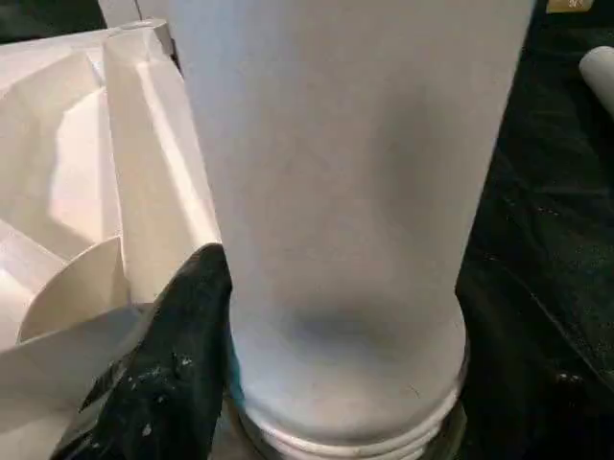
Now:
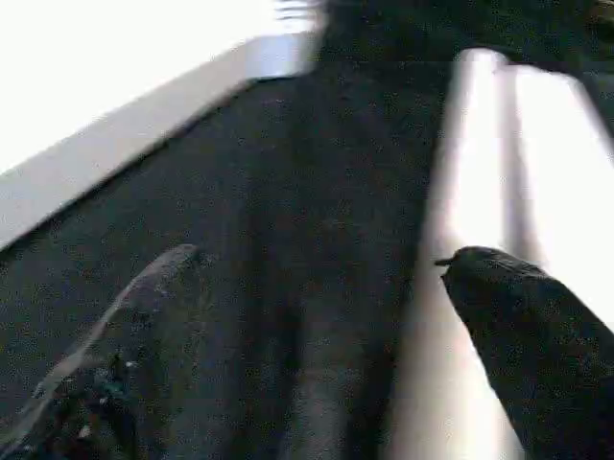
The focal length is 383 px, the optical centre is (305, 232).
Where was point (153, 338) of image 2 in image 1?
on the gripper
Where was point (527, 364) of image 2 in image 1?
on the gripper
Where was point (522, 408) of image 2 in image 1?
on the gripper
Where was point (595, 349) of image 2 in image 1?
on the gripper
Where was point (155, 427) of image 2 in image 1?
on the gripper
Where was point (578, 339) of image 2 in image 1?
on the gripper
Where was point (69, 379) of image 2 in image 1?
on the gripper
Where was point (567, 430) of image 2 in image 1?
on the gripper
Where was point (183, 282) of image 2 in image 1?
on the gripper
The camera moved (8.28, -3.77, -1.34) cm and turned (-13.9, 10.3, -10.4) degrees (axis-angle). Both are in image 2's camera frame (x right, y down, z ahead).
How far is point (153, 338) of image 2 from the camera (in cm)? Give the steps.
In image 1: it moves with the camera, so can't triangulate
Depth ≈ 6.4 cm
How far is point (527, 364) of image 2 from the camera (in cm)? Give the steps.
In image 1: it moves with the camera, so can't triangulate
Depth ≈ 6.9 cm
